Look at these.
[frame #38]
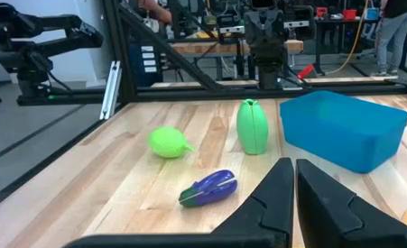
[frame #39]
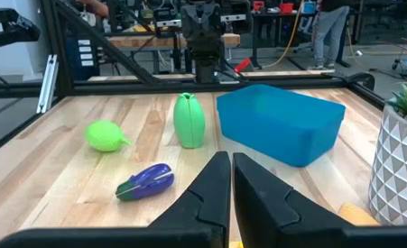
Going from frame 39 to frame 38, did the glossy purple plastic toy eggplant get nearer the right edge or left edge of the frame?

right edge

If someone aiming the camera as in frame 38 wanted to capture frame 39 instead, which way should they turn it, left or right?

right

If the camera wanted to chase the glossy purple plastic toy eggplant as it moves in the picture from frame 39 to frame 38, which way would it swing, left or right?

right

